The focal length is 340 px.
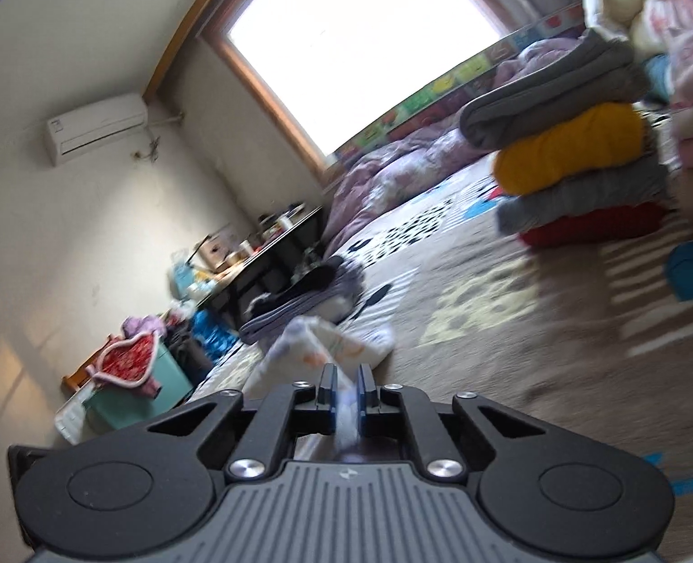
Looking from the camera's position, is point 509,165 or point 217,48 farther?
point 217,48

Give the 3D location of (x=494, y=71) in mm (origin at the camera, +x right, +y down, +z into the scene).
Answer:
(693, -998, 1255)

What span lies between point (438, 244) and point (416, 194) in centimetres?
81.5

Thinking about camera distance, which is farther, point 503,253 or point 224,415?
point 503,253

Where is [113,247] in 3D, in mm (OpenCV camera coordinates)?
(-1418, -220, 1698)

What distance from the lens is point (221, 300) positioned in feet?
5.28

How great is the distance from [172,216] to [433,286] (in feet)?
6.88

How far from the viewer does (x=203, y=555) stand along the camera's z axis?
32 millimetres

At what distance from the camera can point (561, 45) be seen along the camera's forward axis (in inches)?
34.64

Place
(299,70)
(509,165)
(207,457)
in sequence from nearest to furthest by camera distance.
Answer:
(207,457) < (509,165) < (299,70)

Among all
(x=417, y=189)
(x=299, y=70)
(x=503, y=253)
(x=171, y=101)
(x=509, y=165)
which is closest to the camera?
(x=509, y=165)

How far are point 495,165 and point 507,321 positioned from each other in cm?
17.2

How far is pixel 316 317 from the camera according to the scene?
2.020 feet

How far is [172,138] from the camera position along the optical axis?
2.22m

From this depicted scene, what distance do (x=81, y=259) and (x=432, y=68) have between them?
2.23m

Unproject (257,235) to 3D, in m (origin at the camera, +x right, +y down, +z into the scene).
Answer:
(-0.627, -0.326, 2.304)

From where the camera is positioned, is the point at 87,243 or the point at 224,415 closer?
the point at 224,415

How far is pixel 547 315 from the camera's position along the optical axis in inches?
10.35

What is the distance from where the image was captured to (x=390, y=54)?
152.9 centimetres

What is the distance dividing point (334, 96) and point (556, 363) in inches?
77.85

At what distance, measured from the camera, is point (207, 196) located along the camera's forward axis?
2.31 meters

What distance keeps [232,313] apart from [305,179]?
99.4 centimetres

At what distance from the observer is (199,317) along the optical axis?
1.47 m
